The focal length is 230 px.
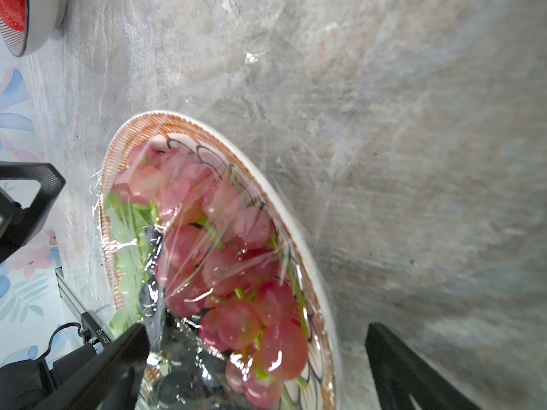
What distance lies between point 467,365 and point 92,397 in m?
0.12

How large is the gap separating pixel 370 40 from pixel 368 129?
0.100 feet

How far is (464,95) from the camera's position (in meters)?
0.08

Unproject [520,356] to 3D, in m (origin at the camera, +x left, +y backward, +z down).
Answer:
(-0.083, -0.082, 0.048)

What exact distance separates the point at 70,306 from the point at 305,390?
0.65 m

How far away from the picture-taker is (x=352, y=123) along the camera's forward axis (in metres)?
0.10

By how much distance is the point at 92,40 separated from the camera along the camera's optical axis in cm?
21.8

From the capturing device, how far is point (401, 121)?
8.9cm

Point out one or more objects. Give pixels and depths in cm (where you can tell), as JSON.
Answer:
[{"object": "grapes", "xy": [192, 245], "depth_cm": 10.4}, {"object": "plate", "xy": [146, 122], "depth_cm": 12.3}, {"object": "plastic wrap", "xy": [218, 248]}]

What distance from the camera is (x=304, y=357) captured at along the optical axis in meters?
0.09

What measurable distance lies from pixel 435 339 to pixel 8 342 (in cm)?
83.9

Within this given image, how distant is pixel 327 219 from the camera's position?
0.11 meters

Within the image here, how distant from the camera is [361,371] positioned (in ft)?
0.38

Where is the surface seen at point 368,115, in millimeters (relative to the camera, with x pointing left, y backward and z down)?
(-38, -95, -33)

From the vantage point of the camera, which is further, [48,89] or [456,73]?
[48,89]

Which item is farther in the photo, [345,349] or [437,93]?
[345,349]

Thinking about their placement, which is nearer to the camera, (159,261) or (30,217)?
(159,261)

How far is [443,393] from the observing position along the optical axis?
6.7 centimetres
